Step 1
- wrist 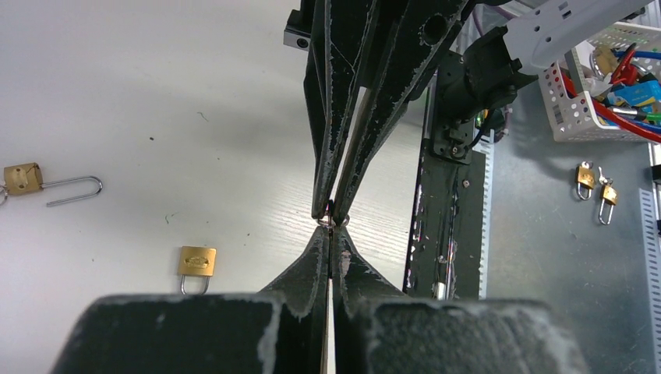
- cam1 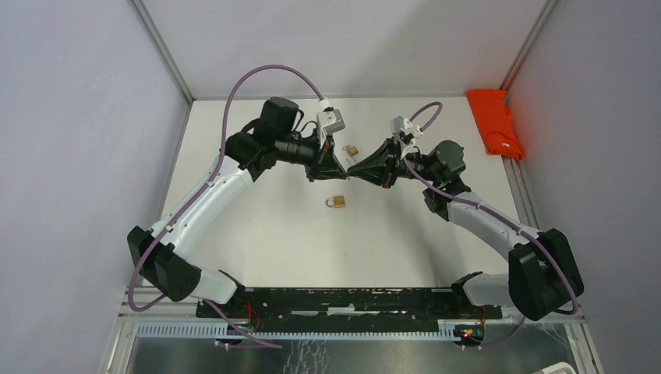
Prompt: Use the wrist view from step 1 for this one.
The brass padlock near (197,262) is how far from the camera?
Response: 37.5 centimeters

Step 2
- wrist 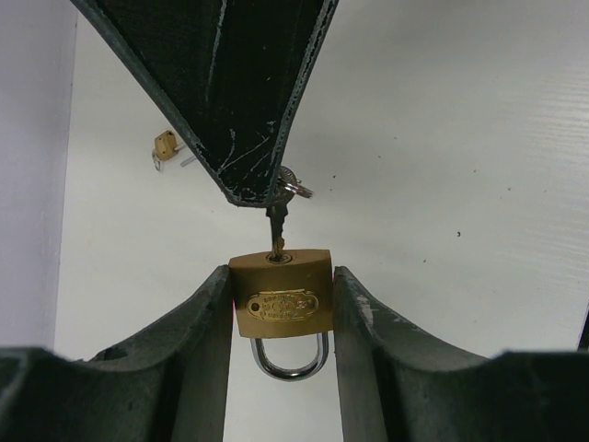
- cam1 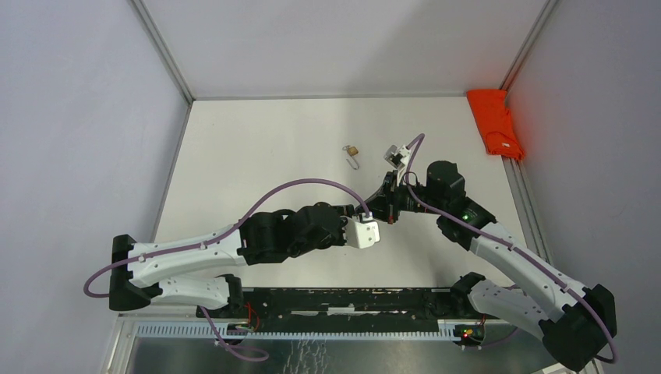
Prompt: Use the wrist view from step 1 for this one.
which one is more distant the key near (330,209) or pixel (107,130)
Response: pixel (107,130)

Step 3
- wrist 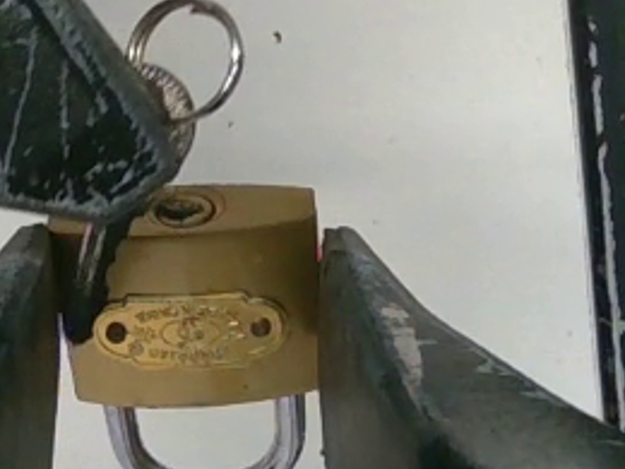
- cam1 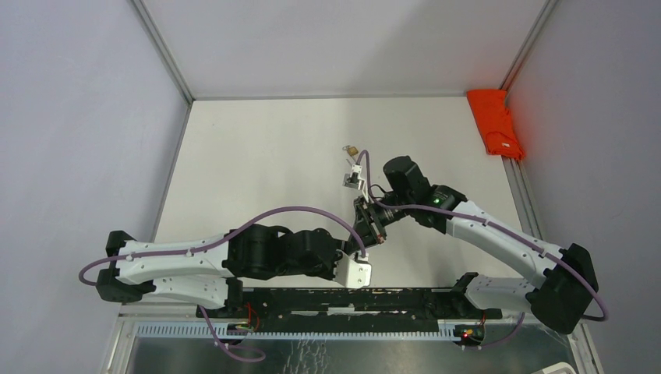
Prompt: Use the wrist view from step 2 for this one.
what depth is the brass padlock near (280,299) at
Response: 14.1 centimeters

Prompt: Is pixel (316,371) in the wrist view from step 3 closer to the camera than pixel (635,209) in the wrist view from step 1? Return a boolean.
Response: true

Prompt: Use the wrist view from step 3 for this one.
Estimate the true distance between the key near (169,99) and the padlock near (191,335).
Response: 3.3 centimeters

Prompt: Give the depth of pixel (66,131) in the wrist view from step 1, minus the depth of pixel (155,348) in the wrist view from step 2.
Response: 30.0 centimeters

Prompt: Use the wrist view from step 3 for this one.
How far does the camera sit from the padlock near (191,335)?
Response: 13.9 centimeters

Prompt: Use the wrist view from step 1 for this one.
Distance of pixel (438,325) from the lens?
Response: 3.2 centimeters

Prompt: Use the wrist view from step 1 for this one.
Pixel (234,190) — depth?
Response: 41.7 centimeters

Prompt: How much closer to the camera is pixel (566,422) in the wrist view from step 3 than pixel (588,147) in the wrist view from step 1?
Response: 54.1 centimeters

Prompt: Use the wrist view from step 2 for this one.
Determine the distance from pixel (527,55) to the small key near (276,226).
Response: 26.0 centimeters

